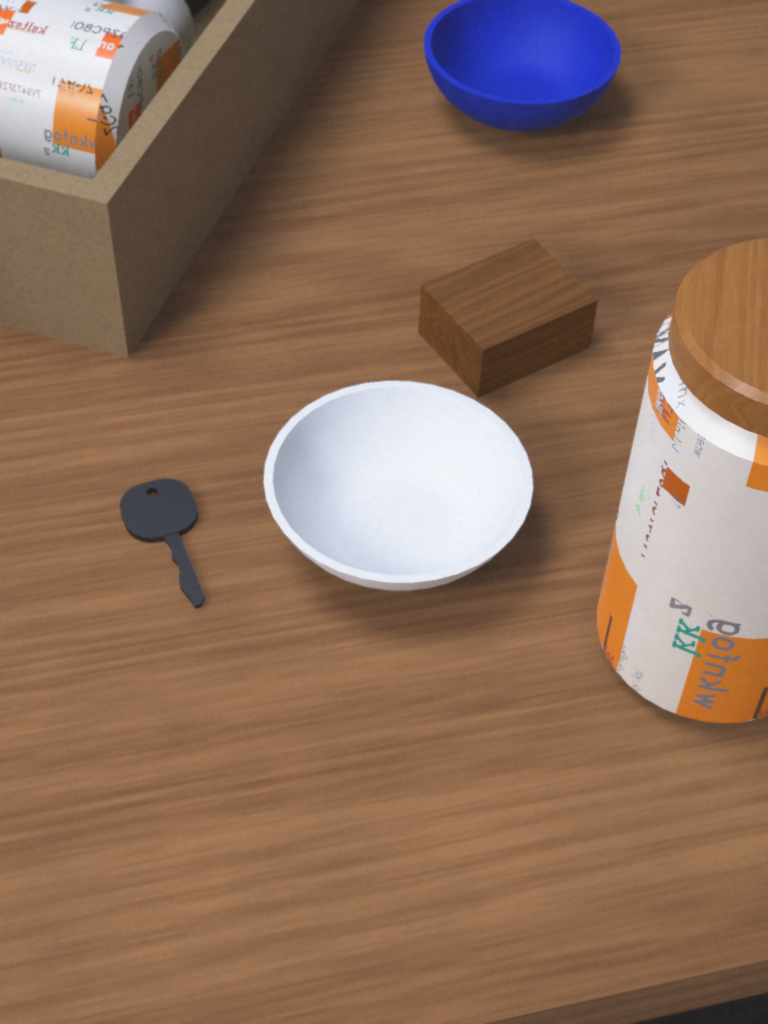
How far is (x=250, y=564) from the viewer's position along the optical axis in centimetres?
53.9

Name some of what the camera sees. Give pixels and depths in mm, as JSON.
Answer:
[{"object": "bowl", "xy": [398, 484], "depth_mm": 559}]

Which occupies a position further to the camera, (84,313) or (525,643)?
(84,313)

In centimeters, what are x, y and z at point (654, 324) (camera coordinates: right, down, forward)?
(10.8, -7.5, 62.3)

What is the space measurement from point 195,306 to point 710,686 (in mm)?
264

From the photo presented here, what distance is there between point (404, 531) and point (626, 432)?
0.326ft

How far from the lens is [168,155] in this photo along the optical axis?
58.8cm

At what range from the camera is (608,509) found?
22.03 inches

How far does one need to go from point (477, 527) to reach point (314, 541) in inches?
2.26

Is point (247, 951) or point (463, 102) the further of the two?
point (463, 102)

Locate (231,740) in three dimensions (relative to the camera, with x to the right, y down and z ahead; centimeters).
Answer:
(-4.8, 7.2, 49.3)

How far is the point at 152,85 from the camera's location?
0.62 metres

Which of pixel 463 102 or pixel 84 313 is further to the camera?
pixel 463 102

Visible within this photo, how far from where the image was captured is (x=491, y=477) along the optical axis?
1.800 ft

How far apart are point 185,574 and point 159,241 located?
0.477 feet

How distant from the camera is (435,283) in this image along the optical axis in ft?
1.96

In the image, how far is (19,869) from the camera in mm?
463

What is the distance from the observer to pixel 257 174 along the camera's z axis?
0.68m
